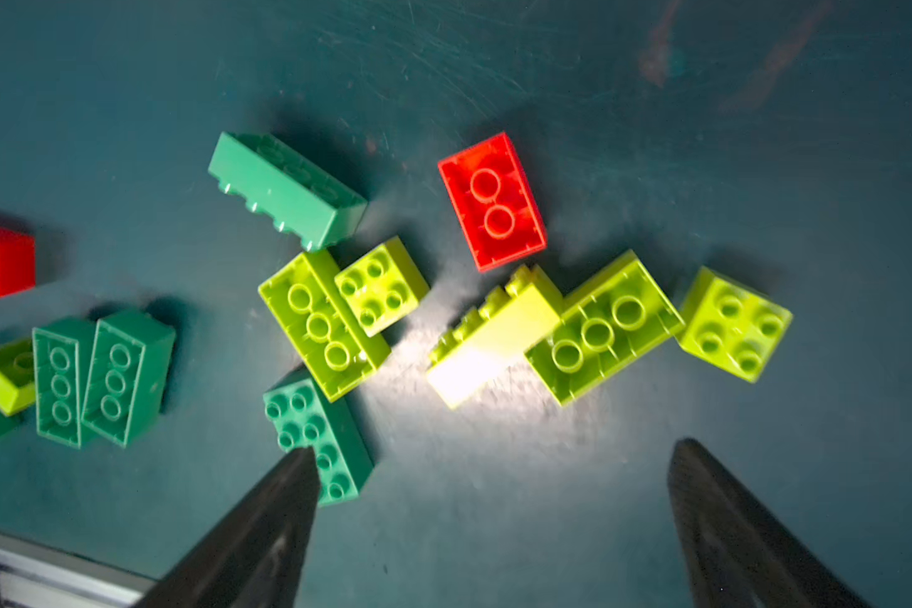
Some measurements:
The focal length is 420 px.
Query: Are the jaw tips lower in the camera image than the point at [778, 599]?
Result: No.
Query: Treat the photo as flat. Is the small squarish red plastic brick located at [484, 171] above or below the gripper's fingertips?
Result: Above.
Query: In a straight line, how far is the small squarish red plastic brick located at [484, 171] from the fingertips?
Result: 115 millimeters.
